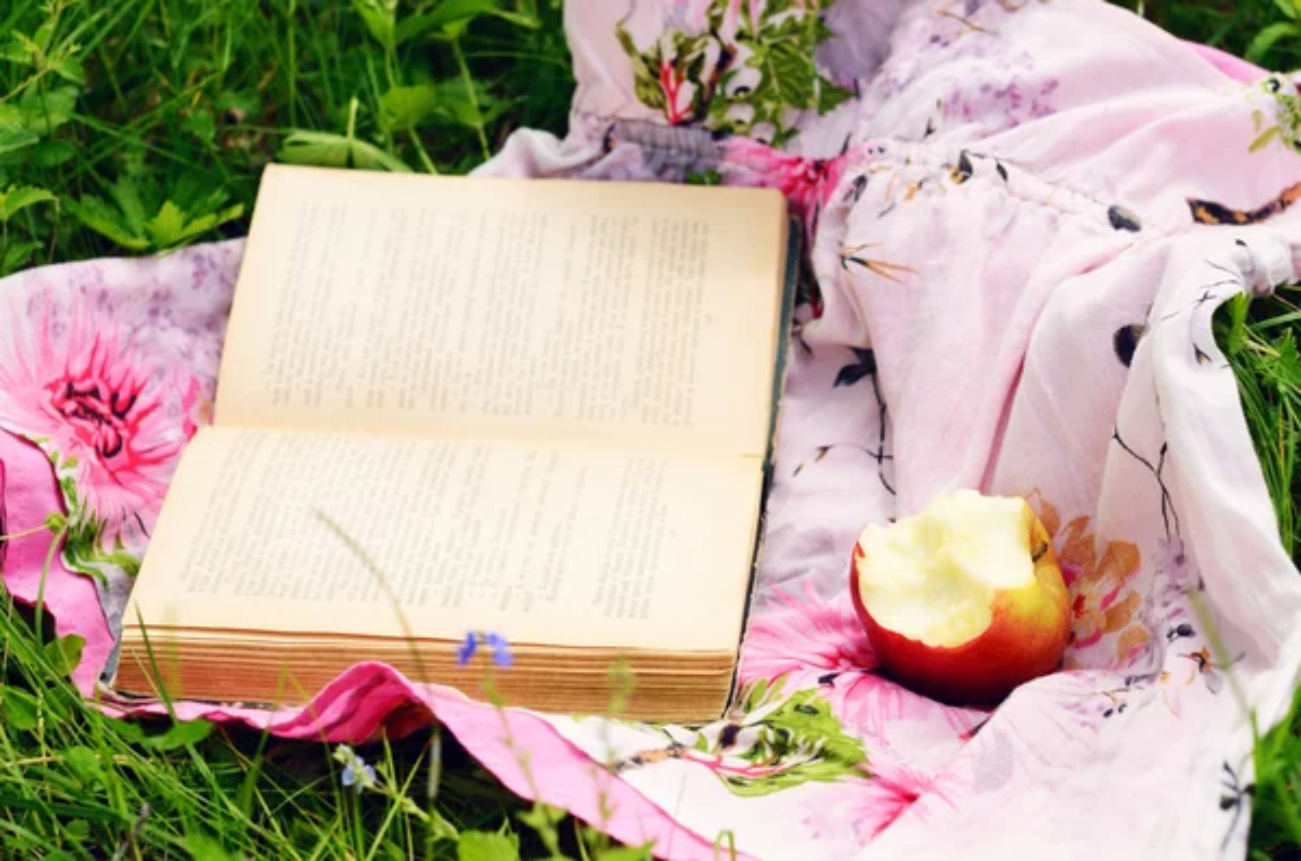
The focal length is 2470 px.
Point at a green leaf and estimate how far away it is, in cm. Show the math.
Location: (337, 152)
Edges: (282, 146), (410, 170)
Size in the image = √((410 - 282)² + (170 - 146)²) = 130 px
Actual size ≈ 5.0 cm
Depth = focal length × actual size / size in the image = 2470 × 5.0 / 130 = 95.0 cm
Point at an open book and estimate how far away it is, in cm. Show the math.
Location: (478, 445)
Edges: (126, 608), (783, 309)
Size in the image = √((783 - 126)² + (608 - 309)²) = 722 px
Actual size ≈ 24.7 cm
Depth = focal length × actual size / size in the image = 2470 × 24.7 / 722 = 84.5 cm
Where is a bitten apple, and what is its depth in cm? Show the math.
Location: (963, 597)
Edges: (855, 554), (1065, 640)
Size in the image = √((1065 - 855)² + (640 - 554)²) = 227 px
Actual size ≈ 7.0 cm
Depth = focal length × actual size / size in the image = 2470 × 7.0 / 227 = 76.2 cm
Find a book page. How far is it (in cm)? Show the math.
Location: (454, 541)
Edges: (155, 536), (753, 545)
Size in the image = √((753 - 155)² + (545 - 536)²) = 598 px
Actual size ≈ 19.6 cm
Depth = focal length × actual size / size in the image = 2470 × 19.6 / 598 = 81.0 cm
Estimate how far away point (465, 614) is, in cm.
78.3
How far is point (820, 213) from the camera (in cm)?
90.8
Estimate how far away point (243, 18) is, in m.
1.00
